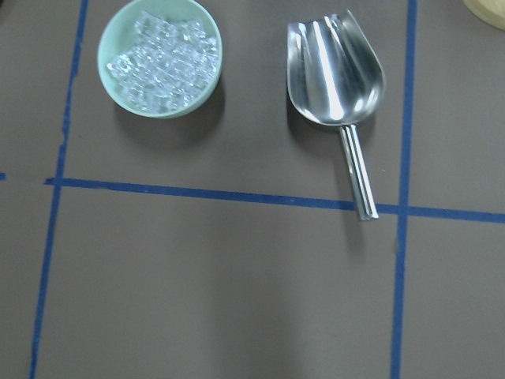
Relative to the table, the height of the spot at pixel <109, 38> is 51 mm.
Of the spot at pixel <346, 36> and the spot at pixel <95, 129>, the spot at pixel <346, 36> is higher.
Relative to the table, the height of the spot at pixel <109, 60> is 44 mm.
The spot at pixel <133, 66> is 32 mm above the table.
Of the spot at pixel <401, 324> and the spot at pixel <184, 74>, the spot at pixel <184, 74> is higher.
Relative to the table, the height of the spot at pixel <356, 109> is 27 mm.
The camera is 407 mm above the table.
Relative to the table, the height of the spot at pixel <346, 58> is 27 mm.
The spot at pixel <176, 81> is 30 mm above the table.
